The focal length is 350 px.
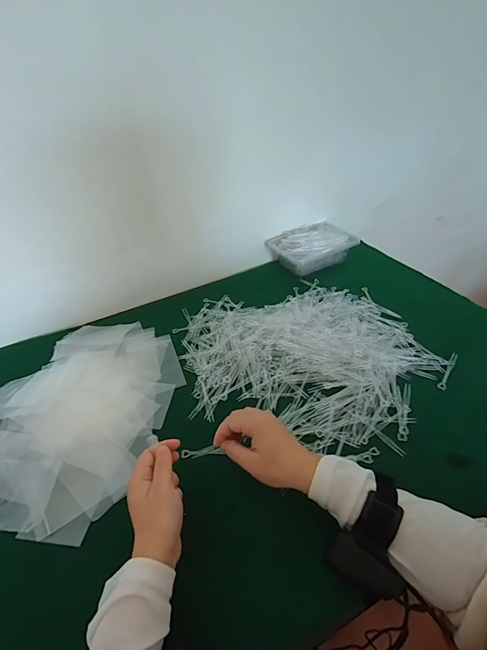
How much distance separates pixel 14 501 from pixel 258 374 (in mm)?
365

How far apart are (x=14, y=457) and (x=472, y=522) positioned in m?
0.55

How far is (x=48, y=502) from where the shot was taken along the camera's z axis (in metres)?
0.42

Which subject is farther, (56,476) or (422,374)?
(422,374)

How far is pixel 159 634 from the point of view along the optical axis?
0.31m

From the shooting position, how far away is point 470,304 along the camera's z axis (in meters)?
0.64

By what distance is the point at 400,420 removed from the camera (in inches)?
18.91

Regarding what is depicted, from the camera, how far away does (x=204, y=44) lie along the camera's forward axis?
1.03m

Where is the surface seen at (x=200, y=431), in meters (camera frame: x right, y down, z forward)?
(-0.062, 0.154, 0.500)

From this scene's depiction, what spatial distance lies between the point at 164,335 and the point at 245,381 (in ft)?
0.62

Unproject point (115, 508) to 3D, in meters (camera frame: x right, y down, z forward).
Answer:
(-0.159, 0.227, 0.428)

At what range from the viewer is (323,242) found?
749 millimetres

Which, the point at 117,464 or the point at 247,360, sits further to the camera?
the point at 247,360

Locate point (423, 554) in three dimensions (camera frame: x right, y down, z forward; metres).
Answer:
(0.170, 0.216, 0.326)

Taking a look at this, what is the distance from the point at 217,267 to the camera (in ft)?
2.99

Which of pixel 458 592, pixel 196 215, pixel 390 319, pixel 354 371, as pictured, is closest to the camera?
pixel 458 592

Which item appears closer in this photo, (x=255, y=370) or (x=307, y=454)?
(x=307, y=454)

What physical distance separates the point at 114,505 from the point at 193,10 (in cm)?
122.9

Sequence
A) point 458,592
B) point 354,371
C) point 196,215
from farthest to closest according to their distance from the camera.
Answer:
point 196,215 > point 354,371 > point 458,592

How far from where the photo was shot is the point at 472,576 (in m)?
0.31

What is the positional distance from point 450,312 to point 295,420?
14.15 inches

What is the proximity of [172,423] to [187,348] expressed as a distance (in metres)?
0.15

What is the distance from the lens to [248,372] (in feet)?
1.86
